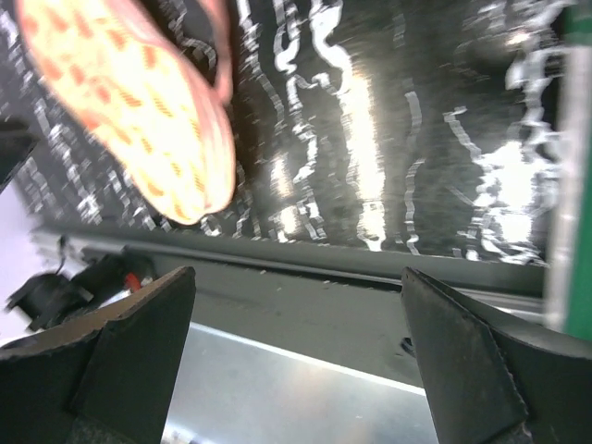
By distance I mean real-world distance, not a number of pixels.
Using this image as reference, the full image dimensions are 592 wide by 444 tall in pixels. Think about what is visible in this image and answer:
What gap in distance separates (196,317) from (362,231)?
0.335 meters

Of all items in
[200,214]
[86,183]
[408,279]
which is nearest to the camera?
[408,279]

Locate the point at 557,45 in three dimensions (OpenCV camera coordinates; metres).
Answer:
(0.154, -0.108, 0.215)

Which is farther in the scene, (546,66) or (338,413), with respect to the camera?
(338,413)

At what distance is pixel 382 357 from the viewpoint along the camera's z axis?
1.293 feet

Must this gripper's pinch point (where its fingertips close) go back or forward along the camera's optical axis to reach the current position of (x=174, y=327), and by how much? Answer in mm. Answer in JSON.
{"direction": "back", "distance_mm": 25}

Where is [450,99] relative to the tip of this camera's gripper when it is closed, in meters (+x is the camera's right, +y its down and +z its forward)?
(0.109, -0.109, 0.107)

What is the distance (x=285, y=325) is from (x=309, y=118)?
0.849 feet

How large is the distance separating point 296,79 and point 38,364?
11.50 inches

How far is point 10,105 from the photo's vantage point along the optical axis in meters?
0.574

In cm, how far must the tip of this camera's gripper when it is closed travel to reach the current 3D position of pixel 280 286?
28.6

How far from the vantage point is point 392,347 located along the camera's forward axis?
1.246 feet

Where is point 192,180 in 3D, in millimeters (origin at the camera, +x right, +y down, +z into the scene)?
(-113, -48, 381)

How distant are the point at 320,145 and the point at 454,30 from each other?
0.439 feet

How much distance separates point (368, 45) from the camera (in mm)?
268

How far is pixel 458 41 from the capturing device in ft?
0.782

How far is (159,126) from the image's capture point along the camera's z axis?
1.266 feet

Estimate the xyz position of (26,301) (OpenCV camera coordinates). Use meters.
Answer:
(-0.373, 0.102, 0.488)

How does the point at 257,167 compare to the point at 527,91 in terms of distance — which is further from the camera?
the point at 257,167

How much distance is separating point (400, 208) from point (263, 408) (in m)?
0.429

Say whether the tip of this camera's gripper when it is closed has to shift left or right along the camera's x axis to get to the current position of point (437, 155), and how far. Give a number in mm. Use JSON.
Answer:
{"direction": "right", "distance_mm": 107}

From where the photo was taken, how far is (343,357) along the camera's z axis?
425mm

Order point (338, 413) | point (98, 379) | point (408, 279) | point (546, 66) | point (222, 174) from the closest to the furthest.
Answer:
point (98, 379), point (408, 279), point (546, 66), point (222, 174), point (338, 413)

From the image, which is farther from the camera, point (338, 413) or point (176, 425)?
point (176, 425)

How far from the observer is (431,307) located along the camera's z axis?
0.114 meters

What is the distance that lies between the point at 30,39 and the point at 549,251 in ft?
1.985

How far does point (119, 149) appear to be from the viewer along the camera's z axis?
1.449ft
